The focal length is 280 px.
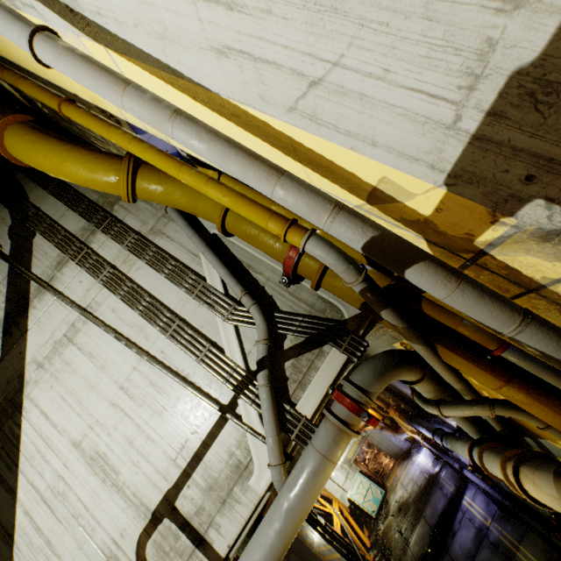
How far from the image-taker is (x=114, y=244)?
6.57 m

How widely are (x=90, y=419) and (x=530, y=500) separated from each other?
23.4 ft

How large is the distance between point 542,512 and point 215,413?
966cm

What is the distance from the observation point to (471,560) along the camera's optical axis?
9.73 meters

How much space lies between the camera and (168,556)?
15.0 feet

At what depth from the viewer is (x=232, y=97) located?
92.4 inches

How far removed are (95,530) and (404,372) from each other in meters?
5.93

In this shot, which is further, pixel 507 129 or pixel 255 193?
pixel 255 193

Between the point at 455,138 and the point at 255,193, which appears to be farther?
the point at 255,193

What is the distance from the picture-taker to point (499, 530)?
30.8ft

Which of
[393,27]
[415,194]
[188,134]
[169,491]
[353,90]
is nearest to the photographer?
[393,27]

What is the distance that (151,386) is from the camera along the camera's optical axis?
17.9 ft

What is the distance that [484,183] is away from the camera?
1.64m

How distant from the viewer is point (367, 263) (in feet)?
12.1

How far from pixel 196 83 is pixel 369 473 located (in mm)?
24670

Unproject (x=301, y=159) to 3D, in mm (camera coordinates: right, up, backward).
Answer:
(185, 1088, -2514)

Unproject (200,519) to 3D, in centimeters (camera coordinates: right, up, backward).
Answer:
(-133, -396, -465)

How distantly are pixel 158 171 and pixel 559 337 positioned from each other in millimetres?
6048

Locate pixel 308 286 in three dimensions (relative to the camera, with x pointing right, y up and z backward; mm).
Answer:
(555, -111, -5461)

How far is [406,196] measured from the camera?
2.12m

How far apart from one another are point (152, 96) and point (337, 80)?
156 centimetres

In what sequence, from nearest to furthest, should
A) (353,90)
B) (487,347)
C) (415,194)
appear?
(353,90), (415,194), (487,347)

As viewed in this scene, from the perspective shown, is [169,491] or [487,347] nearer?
[487,347]
